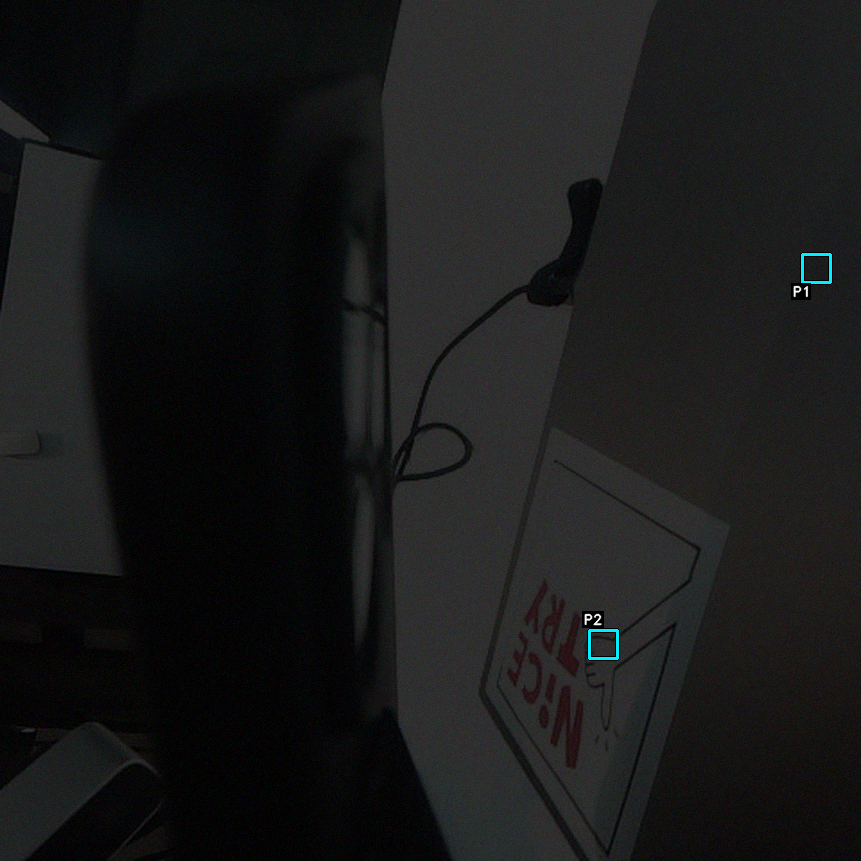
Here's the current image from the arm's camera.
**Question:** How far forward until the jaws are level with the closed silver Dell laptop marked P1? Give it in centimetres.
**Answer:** about 9.2 cm

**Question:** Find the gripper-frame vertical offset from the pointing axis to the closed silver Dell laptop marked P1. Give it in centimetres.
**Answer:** up by 2.5 cm

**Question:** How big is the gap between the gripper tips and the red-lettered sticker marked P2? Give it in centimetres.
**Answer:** about 12.7 cm

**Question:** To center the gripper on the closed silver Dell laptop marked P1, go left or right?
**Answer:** right

